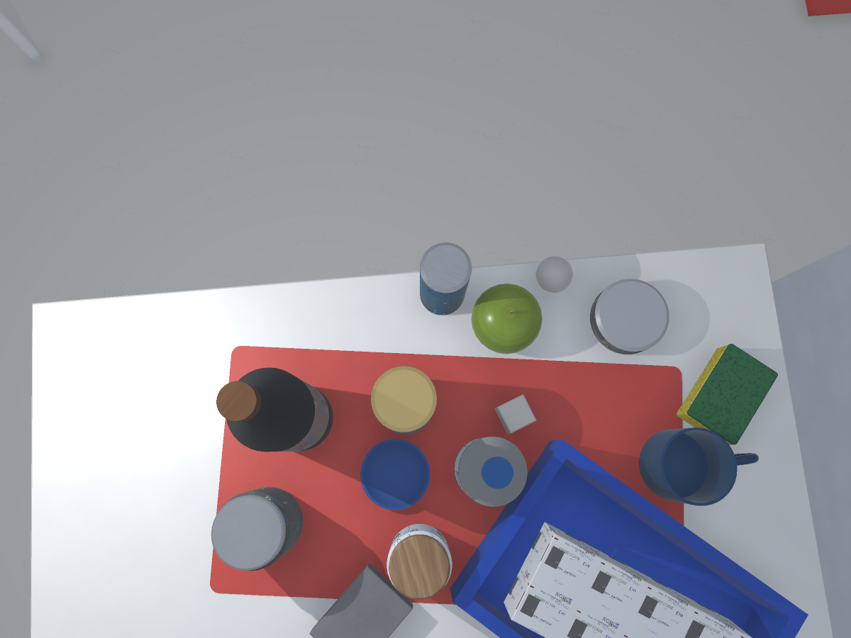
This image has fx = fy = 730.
[INFO] the can at (403,400) depth from viewpoint: 732 millimeters
[INFO] closer one (the bowl at (395,474), the surface at (796,393)): The bowl at (395,474)
[INFO] depth of the block at (515,414): 819 millimeters
[INFO] camera-to-surface at (492,468) distance: 698 millimeters
[INFO] the surface at (115,479) / the surface at (492,468) distance: 441 millimeters
